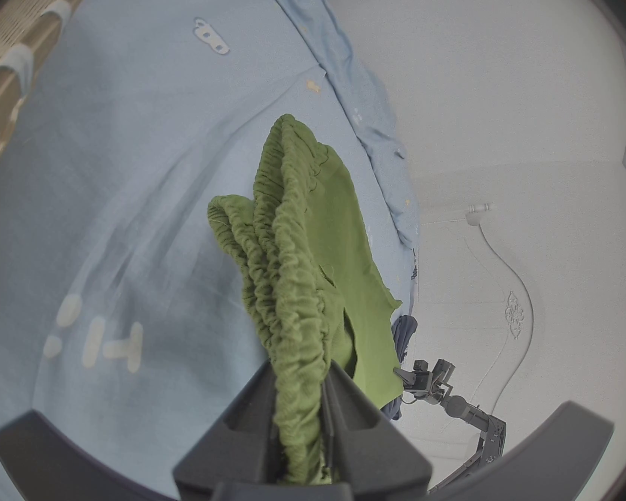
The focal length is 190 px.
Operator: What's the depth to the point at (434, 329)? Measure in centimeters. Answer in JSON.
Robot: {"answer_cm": 83.7}
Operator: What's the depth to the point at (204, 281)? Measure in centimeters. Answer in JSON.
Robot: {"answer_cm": 11.1}
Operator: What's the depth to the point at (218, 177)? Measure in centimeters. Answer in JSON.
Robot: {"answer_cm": 12.4}
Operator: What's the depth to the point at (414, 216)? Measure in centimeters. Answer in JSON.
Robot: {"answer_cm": 76.4}
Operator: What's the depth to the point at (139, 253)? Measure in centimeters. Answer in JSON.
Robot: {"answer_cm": 7.8}
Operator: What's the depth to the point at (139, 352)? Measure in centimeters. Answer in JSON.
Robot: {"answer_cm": 7.0}
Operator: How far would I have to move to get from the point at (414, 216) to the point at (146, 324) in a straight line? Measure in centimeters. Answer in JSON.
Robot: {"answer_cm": 87.9}
